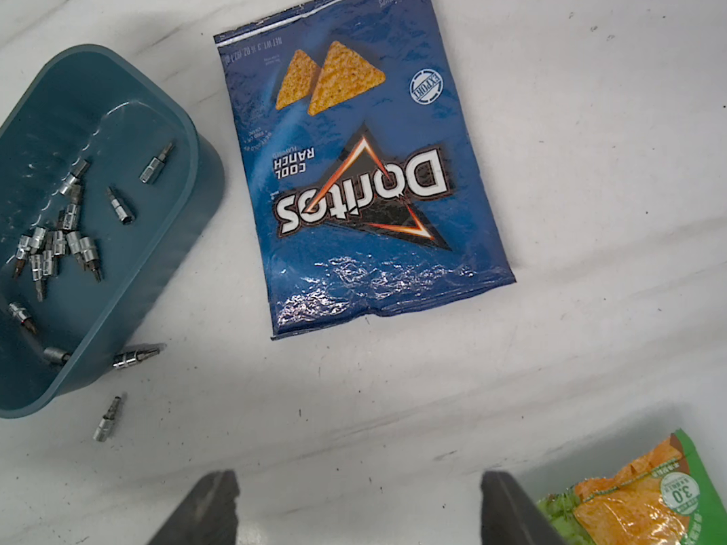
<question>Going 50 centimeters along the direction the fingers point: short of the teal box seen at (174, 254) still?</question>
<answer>No</answer>
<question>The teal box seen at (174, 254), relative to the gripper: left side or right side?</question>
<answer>Left</answer>
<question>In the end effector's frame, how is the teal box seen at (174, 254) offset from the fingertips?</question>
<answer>Left 14.3 centimeters, down 7.8 centimeters, forward 24.1 centimeters</answer>
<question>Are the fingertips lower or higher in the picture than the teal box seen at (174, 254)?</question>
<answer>Lower</answer>
